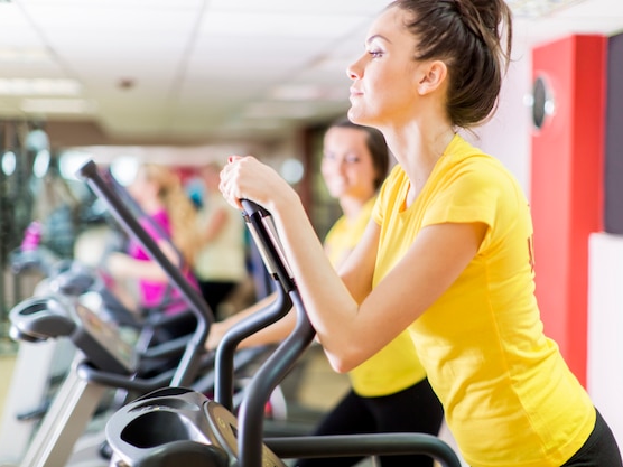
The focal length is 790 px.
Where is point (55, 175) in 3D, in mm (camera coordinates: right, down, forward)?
(-1942, -442, 5991)

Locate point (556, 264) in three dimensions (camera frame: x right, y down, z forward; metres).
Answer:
(0.53, 0.07, 1.71)

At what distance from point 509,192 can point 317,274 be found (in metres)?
0.32

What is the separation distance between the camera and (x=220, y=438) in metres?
1.17

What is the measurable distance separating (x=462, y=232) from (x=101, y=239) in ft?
19.7

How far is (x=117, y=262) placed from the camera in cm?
404

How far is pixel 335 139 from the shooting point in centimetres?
250

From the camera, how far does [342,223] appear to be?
8.42ft

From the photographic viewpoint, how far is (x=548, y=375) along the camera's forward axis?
1.29 m

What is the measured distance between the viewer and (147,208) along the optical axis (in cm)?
449

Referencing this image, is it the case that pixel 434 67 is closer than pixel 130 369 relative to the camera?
Yes

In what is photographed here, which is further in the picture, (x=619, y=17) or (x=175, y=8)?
(x=175, y=8)

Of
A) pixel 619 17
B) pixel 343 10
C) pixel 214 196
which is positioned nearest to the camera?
pixel 619 17

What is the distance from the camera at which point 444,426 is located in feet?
6.78

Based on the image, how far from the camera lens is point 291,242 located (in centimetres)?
111

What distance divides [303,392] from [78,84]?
3.05 meters

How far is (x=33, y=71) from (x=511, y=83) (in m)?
3.65

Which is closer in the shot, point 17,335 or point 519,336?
point 519,336

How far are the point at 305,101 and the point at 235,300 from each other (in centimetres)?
229

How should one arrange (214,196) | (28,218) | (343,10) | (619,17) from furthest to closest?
1. (214,196)
2. (28,218)
3. (343,10)
4. (619,17)

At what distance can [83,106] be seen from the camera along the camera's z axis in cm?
829

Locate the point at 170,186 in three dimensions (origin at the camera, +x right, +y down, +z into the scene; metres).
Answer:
(-0.84, -0.28, 4.71)

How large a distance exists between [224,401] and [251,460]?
289 millimetres
